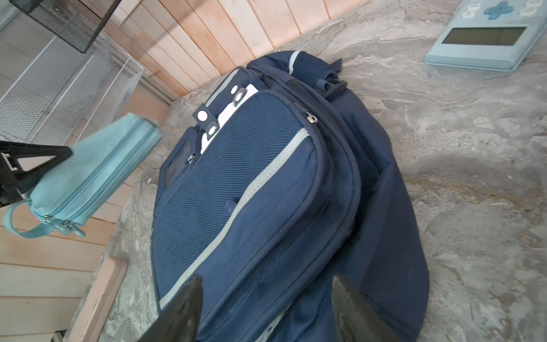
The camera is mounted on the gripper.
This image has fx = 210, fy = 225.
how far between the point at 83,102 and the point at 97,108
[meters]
About 0.031 m apart.
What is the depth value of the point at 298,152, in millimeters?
161 mm.
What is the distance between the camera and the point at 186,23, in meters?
Maybe 0.522 m.
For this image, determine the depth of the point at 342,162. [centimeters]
16.4 cm, roughly.
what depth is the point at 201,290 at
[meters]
Looks like 0.090 m.
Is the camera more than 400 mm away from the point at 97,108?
Yes
